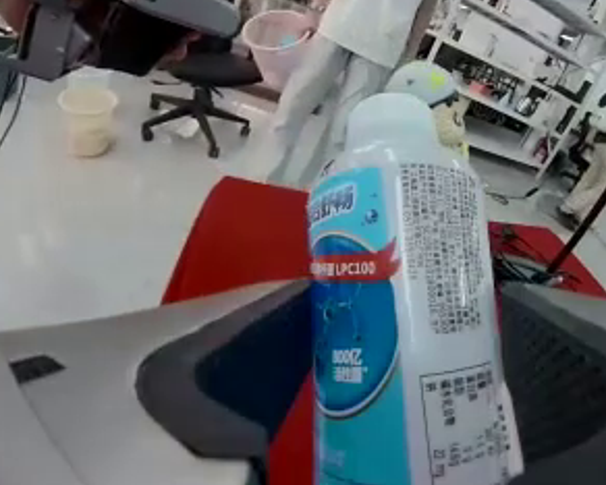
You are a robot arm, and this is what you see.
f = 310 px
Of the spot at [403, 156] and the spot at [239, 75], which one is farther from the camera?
From the camera's viewpoint, the farther of the spot at [239, 75] and the spot at [403, 156] is the spot at [239, 75].

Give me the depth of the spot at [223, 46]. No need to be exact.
From the lens, the spot at [223, 46] is about 170 cm away.

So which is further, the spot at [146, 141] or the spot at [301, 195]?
Ranking the spot at [146, 141] and the spot at [301, 195] by depth, the farther comes out as the spot at [146, 141].

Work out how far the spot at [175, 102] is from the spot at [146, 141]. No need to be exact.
The spot at [146, 141] lies at a distance from the spot at [175, 102] of about 33 cm.

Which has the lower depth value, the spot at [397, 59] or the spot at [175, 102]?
Of the spot at [397, 59] and the spot at [175, 102], the shallower in depth is the spot at [397, 59].

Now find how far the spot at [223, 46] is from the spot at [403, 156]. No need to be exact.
A string stretched from the spot at [403, 156] to the spot at [223, 46] would measure 204 cm.

